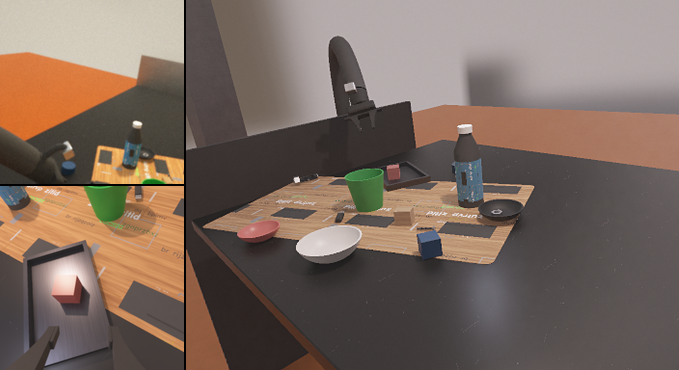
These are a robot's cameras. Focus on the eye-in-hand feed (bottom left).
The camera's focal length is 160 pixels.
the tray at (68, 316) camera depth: 24.7 centimetres.
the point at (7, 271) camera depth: 32.0 centimetres.
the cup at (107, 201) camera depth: 28.2 centimetres.
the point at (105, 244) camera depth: 30.4 centimetres.
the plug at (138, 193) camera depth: 34.2 centimetres.
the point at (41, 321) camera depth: 25.2 centimetres.
